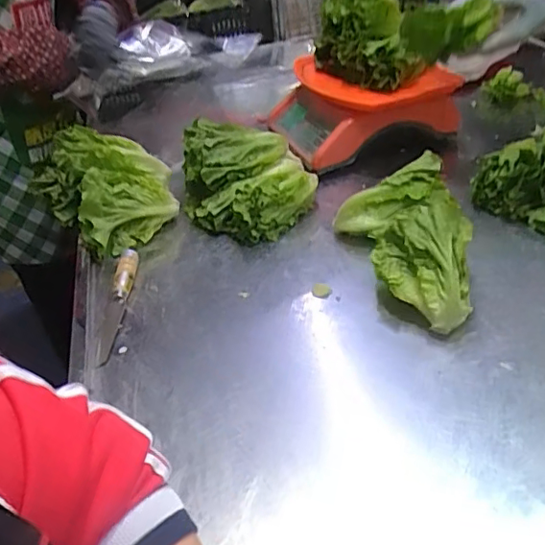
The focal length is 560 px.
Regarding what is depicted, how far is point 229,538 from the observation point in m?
0.475

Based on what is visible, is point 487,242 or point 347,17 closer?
point 487,242

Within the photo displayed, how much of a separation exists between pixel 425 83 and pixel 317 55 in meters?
0.243

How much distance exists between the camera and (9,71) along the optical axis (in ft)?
3.451

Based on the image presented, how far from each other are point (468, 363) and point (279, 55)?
3.788 feet

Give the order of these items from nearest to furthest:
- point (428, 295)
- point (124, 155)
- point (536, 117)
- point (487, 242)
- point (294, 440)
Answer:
point (294, 440) → point (428, 295) → point (487, 242) → point (124, 155) → point (536, 117)

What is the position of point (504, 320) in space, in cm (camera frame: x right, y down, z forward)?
(27.3, 5.7, 65.7)

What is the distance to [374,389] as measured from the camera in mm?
599

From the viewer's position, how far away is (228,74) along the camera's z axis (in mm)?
1300

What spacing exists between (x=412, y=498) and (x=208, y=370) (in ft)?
0.853

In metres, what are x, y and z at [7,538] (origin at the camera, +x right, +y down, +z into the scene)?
(-0.112, 0.113, 0.235)

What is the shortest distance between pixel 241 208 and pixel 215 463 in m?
0.400

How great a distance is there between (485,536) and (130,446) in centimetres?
29.9

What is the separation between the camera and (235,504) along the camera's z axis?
1.627 feet

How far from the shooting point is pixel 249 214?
815mm

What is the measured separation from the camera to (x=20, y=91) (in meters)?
1.142

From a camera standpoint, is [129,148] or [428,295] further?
[129,148]

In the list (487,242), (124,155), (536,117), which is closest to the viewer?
(487,242)

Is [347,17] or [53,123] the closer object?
[347,17]

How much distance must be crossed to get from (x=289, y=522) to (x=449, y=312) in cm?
28.7

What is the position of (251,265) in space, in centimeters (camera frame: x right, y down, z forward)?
(-2.9, -1.0, 78.6)

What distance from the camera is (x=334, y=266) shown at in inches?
30.30

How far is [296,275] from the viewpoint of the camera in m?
0.754
